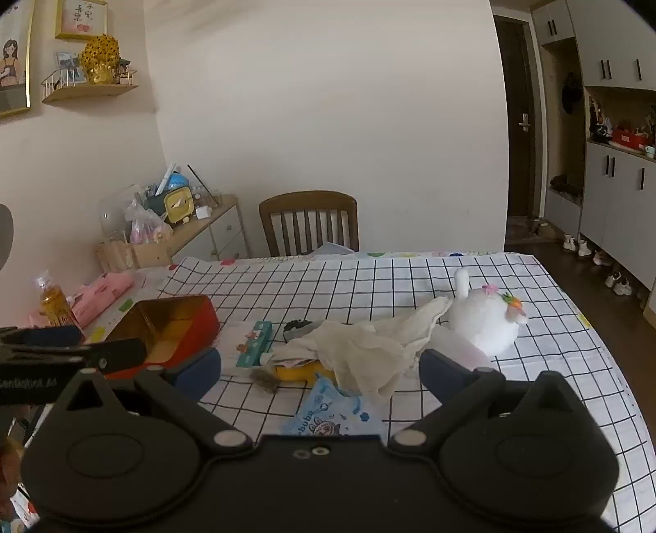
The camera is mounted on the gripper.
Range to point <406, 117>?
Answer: 111.0 centimeters.
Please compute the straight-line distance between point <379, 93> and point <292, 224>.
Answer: 70.4 centimeters.
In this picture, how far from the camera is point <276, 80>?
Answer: 109.1 centimeters.
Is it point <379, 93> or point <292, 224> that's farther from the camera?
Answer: Point <292, 224>.
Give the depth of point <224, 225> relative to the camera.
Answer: 124.6 centimeters.
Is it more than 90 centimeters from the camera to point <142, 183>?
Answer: Yep.
